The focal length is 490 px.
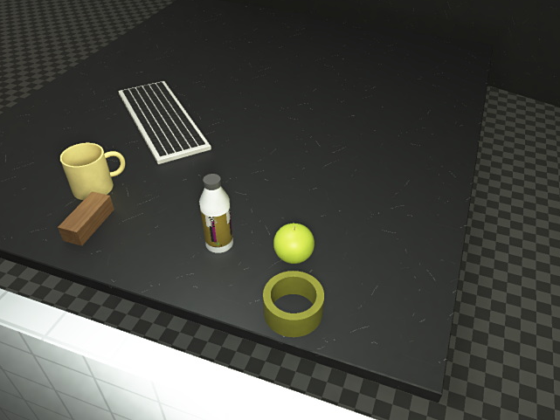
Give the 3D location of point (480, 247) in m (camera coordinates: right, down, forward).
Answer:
(0.768, 0.144, 1.860)

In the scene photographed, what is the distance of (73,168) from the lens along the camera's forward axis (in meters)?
1.006

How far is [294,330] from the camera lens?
799 millimetres

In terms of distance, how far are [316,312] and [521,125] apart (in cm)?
215.5

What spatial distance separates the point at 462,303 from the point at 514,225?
1.617 ft

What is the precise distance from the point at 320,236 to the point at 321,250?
0.038 meters

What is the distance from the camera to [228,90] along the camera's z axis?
1.413 m

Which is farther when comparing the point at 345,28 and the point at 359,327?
the point at 345,28

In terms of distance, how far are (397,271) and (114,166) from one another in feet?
2.226

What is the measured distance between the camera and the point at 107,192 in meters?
1.076

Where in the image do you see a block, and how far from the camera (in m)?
(86, 218), 0.967 m

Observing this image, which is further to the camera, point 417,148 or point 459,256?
point 417,148

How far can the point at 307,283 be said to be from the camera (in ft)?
2.770

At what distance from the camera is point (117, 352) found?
0.270m

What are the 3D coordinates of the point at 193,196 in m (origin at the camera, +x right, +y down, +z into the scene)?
(-0.185, -0.028, 1.071)

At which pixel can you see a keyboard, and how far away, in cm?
(163,122), 125.8 cm

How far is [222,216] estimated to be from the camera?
89.3cm

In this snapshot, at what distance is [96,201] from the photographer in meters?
1.005

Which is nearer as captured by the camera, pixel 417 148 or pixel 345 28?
pixel 417 148

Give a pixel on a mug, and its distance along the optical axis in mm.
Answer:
(91, 173), 1022 mm
